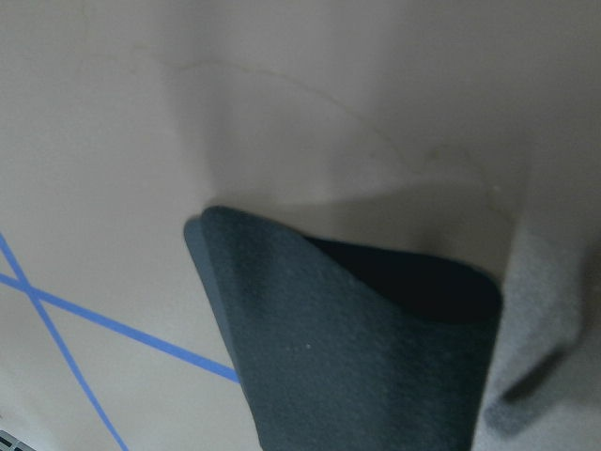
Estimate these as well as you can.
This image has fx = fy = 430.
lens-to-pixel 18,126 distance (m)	0.159
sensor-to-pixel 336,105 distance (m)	0.099
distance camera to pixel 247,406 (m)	0.212
